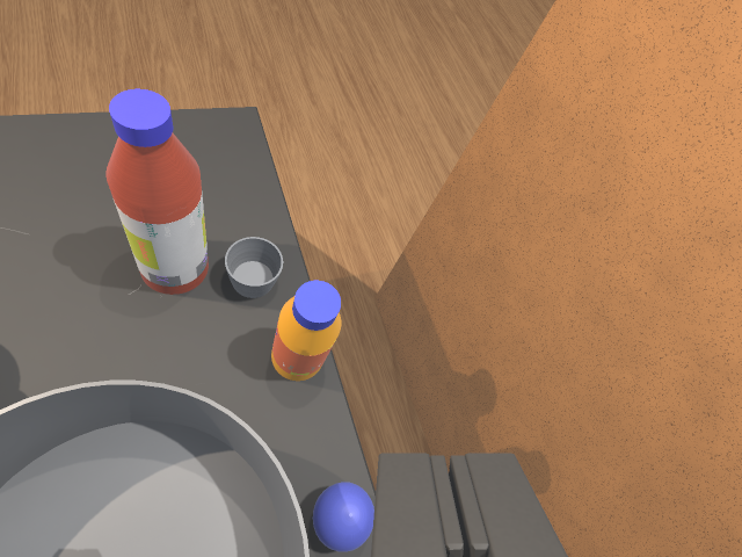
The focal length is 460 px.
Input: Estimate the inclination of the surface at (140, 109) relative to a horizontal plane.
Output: 0 degrees
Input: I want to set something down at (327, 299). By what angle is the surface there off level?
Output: 0 degrees
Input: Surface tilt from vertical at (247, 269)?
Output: 89 degrees
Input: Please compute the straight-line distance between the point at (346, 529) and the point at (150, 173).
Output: 9.9 inches
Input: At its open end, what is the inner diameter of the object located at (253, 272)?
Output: 1.7 inches
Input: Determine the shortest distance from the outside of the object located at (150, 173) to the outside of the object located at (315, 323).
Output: 3.2 inches
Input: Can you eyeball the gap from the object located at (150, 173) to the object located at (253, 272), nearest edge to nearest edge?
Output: 0.6 inches
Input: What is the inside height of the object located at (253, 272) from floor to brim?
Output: 1.2 inches
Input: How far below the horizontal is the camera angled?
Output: 58 degrees
